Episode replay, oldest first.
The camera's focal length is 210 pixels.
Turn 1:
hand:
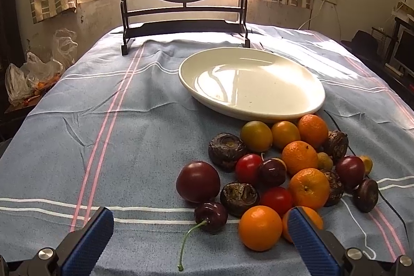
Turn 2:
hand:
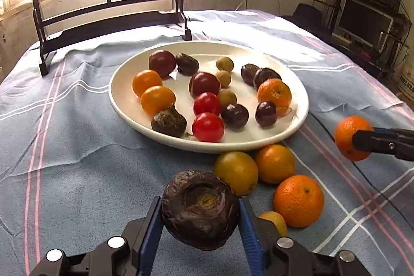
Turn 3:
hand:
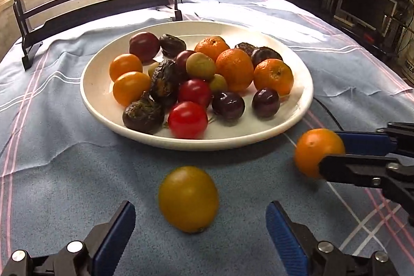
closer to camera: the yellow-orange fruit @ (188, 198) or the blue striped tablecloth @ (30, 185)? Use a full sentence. The yellow-orange fruit @ (188, 198) and the blue striped tablecloth @ (30, 185) differ in depth, and the closer of them is the yellow-orange fruit.
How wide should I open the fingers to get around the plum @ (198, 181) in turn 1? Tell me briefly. The plum @ (198, 181) in turn 1 is roughly 0.041 metres across.
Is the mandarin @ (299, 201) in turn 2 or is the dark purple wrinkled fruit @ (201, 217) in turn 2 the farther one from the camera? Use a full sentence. Looking at the mandarin @ (299, 201) in turn 2 and the dark purple wrinkled fruit @ (201, 217) in turn 2, the one further back is the mandarin.
